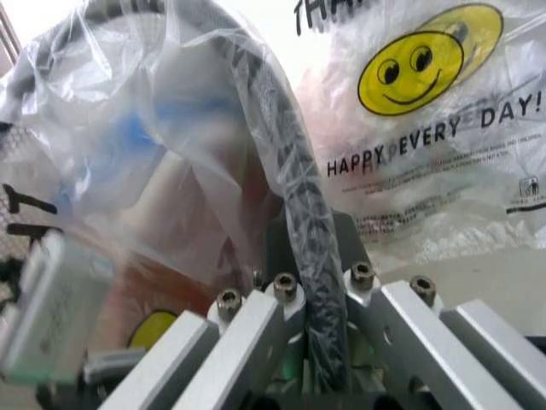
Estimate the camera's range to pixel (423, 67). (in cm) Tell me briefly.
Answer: Somewhere near 28.9 cm.
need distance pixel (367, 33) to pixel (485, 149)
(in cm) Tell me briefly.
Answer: About 15.1 cm, straight-line.
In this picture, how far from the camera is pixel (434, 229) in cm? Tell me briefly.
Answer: Close to 30.9 cm.
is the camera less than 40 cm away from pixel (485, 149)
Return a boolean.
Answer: True
